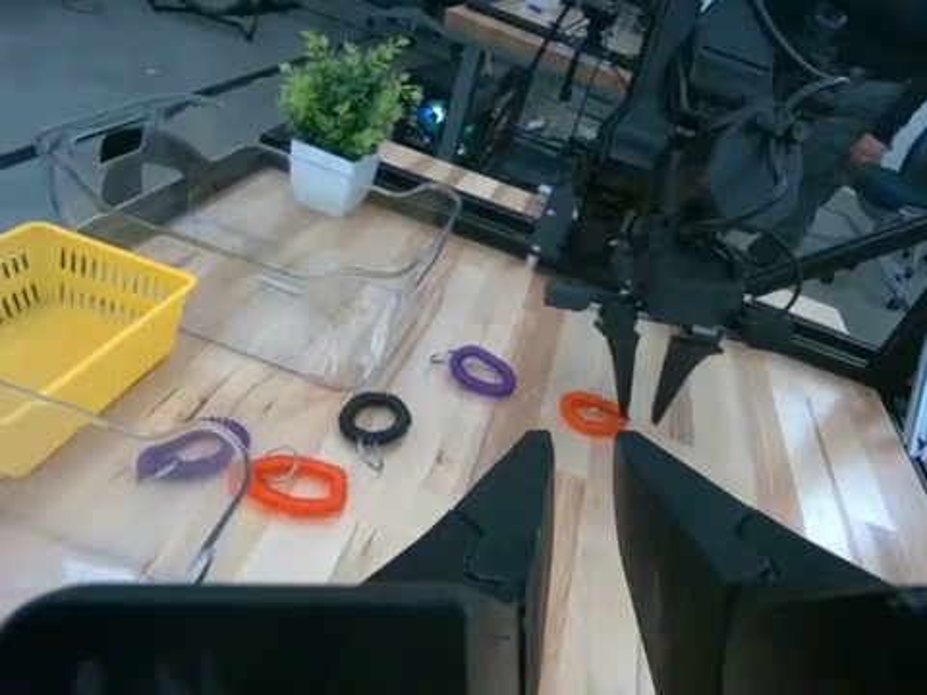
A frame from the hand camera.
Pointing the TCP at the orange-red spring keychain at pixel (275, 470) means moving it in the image down.
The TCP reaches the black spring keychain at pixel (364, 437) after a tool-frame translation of 12.3 cm left, 14.1 cm down and 28.0 cm forward.
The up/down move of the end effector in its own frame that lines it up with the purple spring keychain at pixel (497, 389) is 14.3 cm down.
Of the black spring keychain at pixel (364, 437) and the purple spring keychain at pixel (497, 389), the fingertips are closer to the black spring keychain.
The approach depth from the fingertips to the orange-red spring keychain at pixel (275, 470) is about 24.1 cm.
